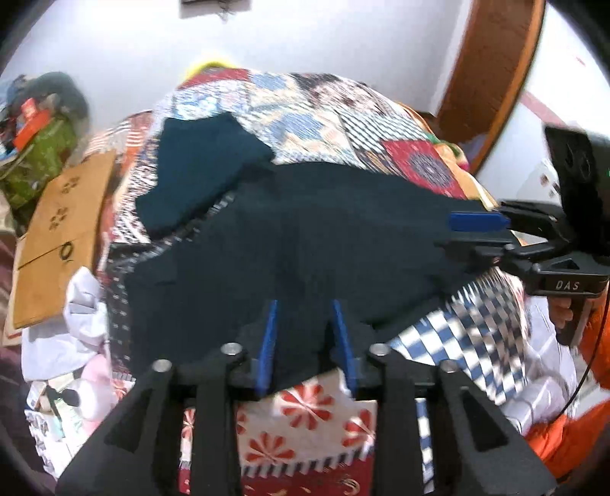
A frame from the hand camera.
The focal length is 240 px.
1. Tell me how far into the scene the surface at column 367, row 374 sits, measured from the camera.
Approximately 2.8 inches.
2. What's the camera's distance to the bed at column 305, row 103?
Roughly 22.5 inches.
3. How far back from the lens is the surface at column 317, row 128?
Approximately 17.0 inches.
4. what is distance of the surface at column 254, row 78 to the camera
I'd estimate 24.2 inches.
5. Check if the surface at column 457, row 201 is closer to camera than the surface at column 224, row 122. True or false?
true
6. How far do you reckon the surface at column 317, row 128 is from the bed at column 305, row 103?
Straight line: 8.6 inches.
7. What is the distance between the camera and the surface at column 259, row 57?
The surface at column 259, row 57 sits about 43.7 inches away.
